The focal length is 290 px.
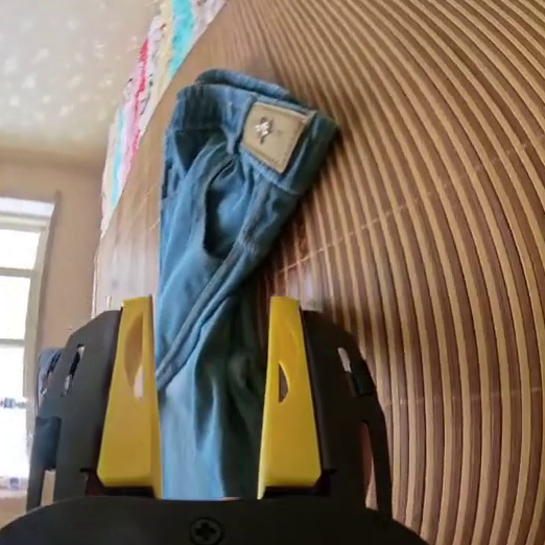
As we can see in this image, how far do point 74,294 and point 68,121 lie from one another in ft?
3.34

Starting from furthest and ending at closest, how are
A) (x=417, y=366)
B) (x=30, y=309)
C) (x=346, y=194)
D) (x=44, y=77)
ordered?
(x=30, y=309)
(x=44, y=77)
(x=346, y=194)
(x=417, y=366)

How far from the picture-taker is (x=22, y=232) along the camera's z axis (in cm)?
149.4

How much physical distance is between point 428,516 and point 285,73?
0.947 ft

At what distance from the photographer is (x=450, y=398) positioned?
0.10 meters

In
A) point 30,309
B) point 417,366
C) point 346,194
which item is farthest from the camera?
point 30,309

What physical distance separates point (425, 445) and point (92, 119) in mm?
1859

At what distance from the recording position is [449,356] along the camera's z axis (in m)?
0.10

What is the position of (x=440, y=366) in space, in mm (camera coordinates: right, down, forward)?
(69, 35, 107)

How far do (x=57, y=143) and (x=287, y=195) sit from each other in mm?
1917

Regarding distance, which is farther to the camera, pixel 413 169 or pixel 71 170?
pixel 71 170

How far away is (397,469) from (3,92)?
1917mm

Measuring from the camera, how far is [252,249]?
0.596ft

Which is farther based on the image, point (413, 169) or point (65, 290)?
point (65, 290)

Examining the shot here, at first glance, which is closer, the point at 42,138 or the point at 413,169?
the point at 413,169

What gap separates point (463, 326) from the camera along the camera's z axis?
0.341ft

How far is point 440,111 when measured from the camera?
0.382 ft

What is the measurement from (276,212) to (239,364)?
0.322 ft

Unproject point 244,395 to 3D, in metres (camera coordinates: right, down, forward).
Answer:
(-0.016, 0.077, 0.175)

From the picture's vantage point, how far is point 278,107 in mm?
182

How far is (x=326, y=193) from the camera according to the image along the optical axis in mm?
171

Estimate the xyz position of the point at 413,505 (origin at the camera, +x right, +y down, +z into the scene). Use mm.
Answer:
(67, 94, 95)

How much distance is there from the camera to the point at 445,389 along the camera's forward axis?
0.10 meters
